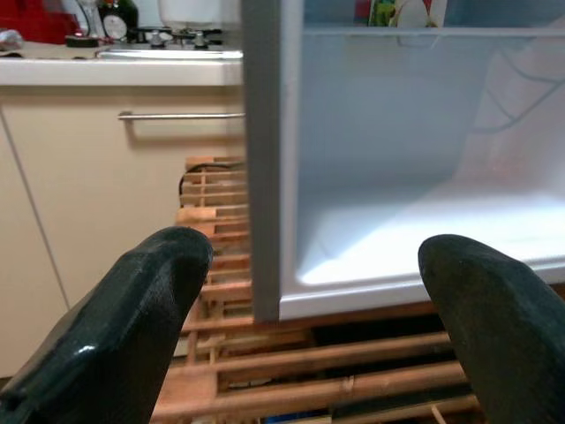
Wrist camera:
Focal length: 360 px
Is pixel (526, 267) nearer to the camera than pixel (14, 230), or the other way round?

pixel (526, 267)

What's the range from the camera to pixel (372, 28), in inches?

12.3

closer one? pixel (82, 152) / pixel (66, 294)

pixel (82, 152)

